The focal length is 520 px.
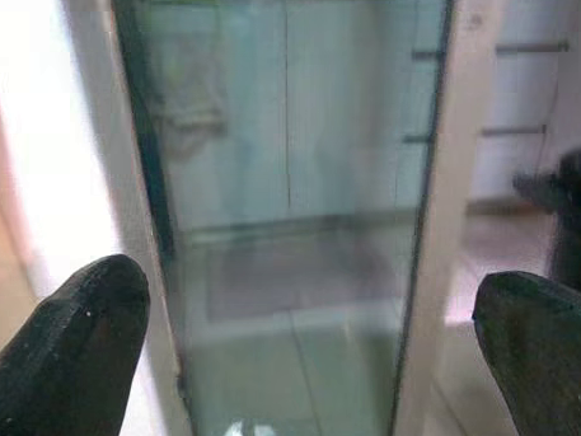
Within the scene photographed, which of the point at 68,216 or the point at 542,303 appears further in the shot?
the point at 68,216

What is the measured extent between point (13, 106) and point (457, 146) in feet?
1.615

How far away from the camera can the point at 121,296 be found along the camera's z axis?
8.4 centimetres

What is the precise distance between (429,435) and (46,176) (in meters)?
0.833

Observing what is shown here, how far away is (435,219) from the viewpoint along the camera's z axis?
706 mm

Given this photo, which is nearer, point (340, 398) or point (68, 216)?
point (68, 216)

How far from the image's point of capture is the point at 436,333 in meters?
0.794

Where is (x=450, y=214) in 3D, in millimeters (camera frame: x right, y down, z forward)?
(212, -5, 698)

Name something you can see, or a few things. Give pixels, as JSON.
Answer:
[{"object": "glass sliding door", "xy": [286, 186]}]

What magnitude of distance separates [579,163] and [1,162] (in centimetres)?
97.9

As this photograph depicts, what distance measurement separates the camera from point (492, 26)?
1.817 feet

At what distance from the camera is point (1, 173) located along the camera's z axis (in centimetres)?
34.8

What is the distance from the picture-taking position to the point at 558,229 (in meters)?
1.027

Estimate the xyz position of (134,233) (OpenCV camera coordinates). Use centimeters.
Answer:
(-13.3, 1.3, 43.8)

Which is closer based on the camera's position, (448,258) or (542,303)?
(542,303)

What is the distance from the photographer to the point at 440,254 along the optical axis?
0.730m

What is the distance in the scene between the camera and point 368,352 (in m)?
0.830

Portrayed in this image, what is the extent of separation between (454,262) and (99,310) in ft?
2.327
